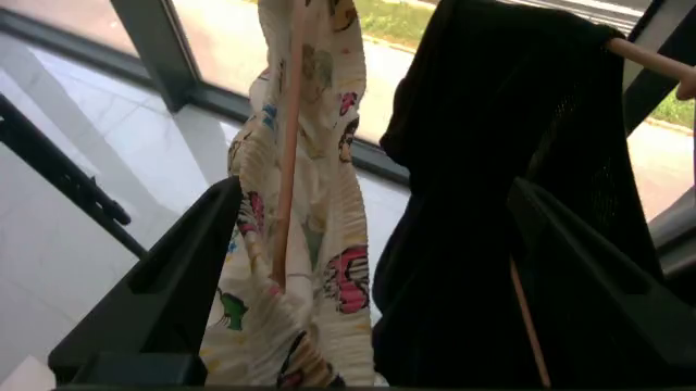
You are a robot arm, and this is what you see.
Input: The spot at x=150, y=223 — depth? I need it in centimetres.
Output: Approx. 103.7 centimetres
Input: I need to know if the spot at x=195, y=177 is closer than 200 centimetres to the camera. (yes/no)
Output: Yes
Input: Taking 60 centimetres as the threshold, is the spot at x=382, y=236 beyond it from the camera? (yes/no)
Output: Yes
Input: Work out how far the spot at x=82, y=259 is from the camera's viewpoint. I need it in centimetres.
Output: Approx. 98.1 centimetres
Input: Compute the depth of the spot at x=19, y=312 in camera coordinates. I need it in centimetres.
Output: Approx. 91.0 centimetres
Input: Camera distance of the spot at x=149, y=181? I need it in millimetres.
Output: Approx. 1105 millimetres
